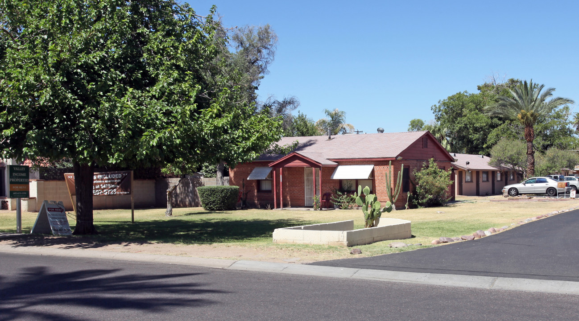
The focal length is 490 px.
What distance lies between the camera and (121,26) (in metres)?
13.0

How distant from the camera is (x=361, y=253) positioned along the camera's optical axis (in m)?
10.9

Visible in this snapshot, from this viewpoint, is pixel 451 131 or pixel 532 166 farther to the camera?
pixel 451 131

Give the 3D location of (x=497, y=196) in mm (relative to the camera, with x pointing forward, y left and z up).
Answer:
(34906, -14854, -2601)

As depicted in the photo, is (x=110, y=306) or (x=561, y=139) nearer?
(x=110, y=306)

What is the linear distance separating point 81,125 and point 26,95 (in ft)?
4.39

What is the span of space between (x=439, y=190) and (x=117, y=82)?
60.7ft

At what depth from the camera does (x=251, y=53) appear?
104 ft

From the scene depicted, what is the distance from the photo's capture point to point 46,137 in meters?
11.6

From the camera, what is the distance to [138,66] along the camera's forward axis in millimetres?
14000

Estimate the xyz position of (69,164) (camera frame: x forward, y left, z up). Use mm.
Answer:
(26969, 12167, -234)

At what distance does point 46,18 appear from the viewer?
12953 millimetres

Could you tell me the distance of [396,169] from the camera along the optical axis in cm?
2483

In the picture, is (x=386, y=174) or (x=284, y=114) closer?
(x=386, y=174)

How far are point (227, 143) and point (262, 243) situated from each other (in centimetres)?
314

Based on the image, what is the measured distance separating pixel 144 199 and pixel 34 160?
53.0ft

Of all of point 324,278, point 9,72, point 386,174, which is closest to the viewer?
point 324,278

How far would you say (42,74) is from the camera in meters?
11.2

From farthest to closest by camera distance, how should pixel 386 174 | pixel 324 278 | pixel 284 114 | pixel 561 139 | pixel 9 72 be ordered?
pixel 561 139
pixel 284 114
pixel 386 174
pixel 9 72
pixel 324 278

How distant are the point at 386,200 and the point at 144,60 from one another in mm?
14610

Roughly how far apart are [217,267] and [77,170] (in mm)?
7275

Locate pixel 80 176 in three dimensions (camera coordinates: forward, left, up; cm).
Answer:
(1477, 632, -48)

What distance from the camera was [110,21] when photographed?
12820mm
